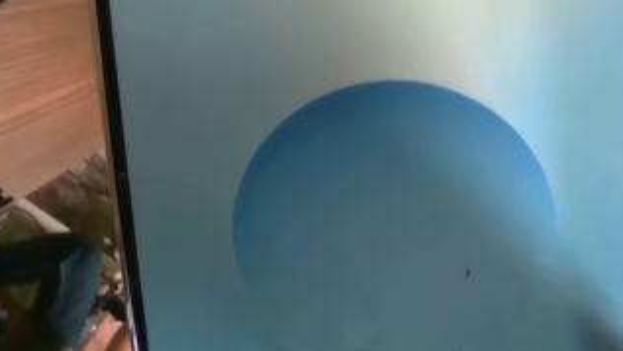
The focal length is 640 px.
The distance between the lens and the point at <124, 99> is 77 mm.
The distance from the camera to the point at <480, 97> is 73 mm.
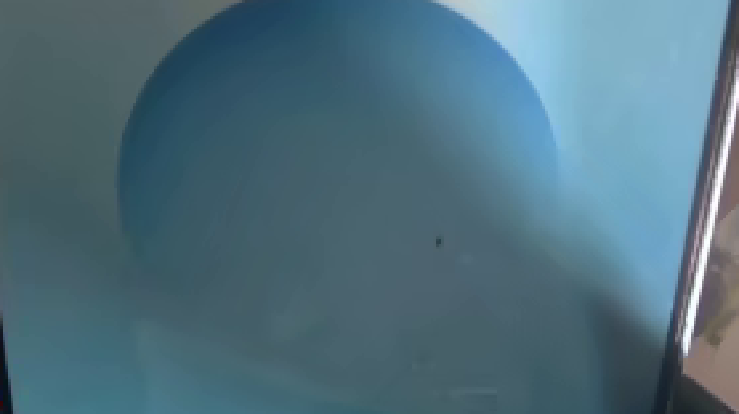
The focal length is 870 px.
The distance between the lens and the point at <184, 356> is 90 mm.
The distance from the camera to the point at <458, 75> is 78 mm.
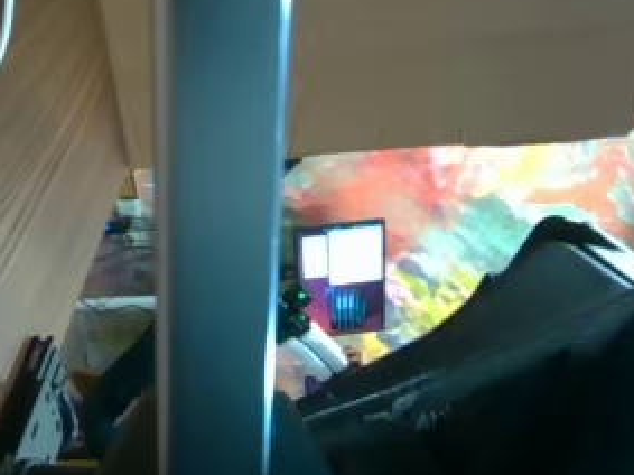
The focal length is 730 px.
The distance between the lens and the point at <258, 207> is 55 mm.
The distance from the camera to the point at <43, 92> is 644 mm.
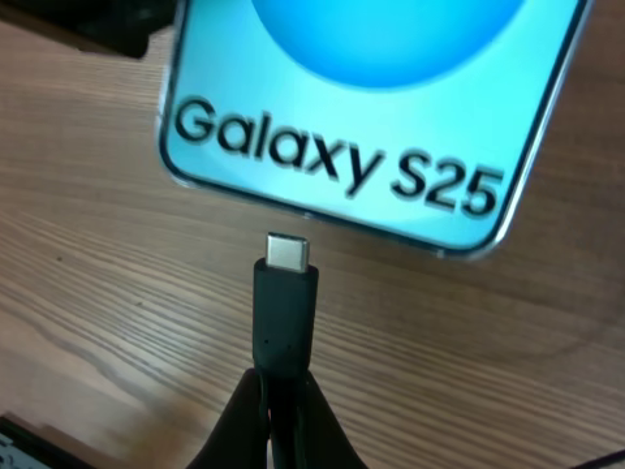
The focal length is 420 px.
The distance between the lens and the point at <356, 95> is 78 mm.
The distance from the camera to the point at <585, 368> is 265 mm.
